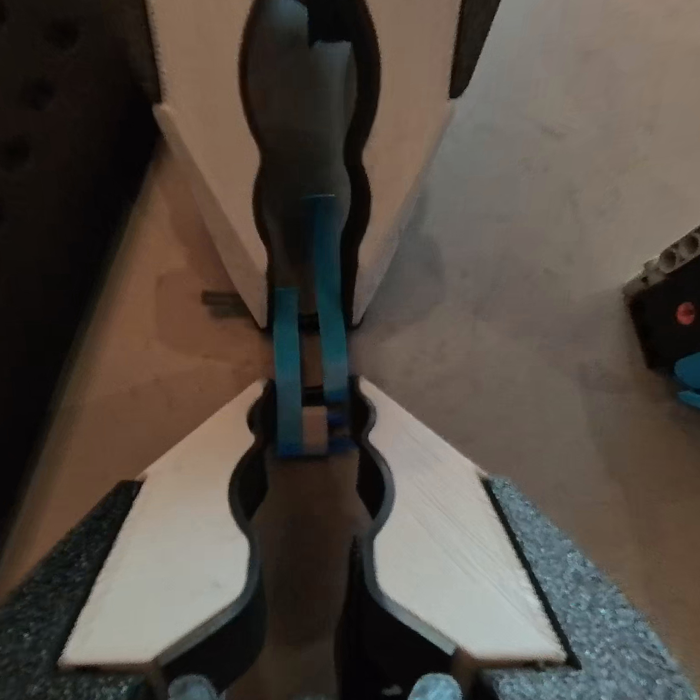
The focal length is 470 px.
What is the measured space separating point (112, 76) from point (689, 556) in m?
0.239

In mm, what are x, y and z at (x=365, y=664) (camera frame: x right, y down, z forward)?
(5, 96, 130)

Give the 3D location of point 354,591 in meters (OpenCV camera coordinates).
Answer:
(0.002, 0.076, 0.137)

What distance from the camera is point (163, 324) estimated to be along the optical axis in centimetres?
15.9

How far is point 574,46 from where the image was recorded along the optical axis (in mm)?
205

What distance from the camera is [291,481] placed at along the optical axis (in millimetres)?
146

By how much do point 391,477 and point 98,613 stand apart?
0.056 meters

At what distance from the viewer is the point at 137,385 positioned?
0.499 ft

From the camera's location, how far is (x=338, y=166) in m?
0.183

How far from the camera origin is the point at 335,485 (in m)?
0.147

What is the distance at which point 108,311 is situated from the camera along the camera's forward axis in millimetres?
159

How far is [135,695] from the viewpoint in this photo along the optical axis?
0.051 meters

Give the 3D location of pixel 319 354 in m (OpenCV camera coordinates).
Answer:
(-0.011, 0.003, 0.161)

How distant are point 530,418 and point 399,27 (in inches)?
4.42

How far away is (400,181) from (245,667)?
0.119 m

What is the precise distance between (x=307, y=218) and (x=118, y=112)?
0.225 ft

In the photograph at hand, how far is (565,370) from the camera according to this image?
0.541 feet
